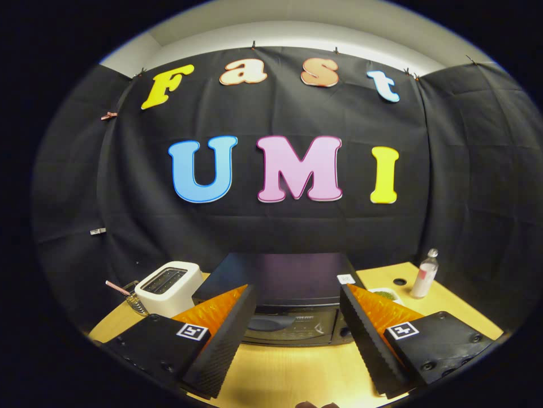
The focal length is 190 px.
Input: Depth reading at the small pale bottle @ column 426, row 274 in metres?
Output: 0.355 metres
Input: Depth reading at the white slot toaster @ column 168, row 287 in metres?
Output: 0.343 metres
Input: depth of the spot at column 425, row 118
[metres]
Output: 0.730 metres
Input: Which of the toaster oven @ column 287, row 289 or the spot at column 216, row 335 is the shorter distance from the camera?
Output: The spot at column 216, row 335
